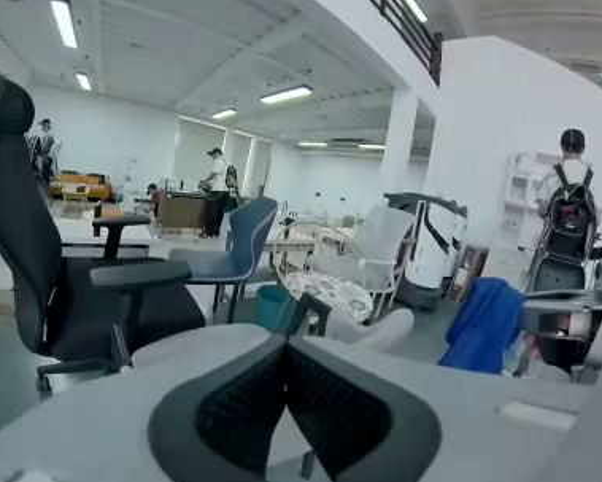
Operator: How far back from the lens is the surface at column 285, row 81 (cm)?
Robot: It's about 341.1 cm away.
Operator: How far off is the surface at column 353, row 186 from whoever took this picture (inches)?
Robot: The depth is 236.2 in.
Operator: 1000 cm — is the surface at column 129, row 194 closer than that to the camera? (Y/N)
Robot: Y
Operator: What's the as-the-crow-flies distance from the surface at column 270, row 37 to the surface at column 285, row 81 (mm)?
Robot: Looks like 1380 mm.
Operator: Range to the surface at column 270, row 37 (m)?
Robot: Close to 2.083 m.
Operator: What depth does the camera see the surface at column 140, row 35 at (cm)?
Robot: About 210.3 cm from the camera.
